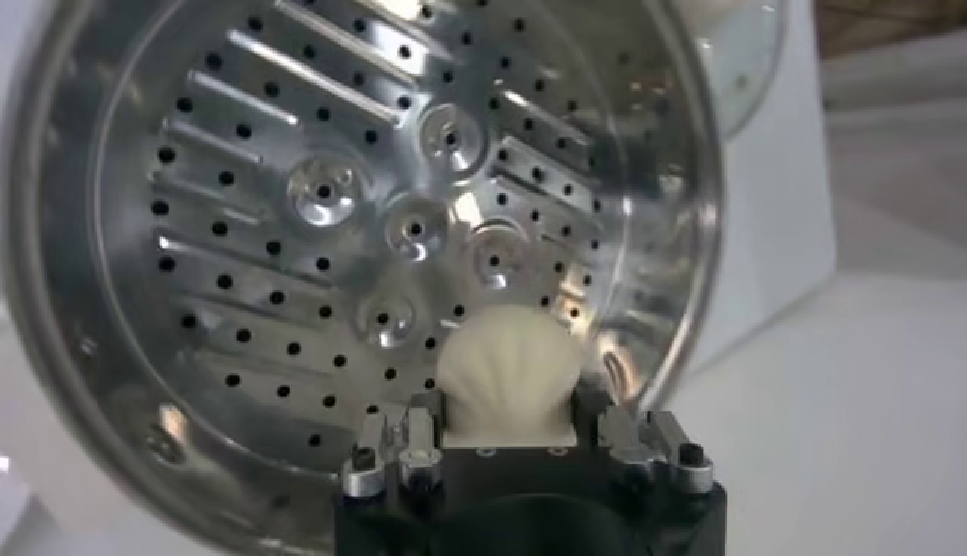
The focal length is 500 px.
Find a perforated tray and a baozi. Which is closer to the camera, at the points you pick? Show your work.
Perforated tray: pixel (289, 242), depth ≈ 24.3 cm
Baozi: pixel (503, 373), depth ≈ 21.4 cm
Compare the depths: 21.4 < 24.3
Closer: baozi
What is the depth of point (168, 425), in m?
0.21
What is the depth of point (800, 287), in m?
0.65
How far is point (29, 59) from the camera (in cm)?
14.5
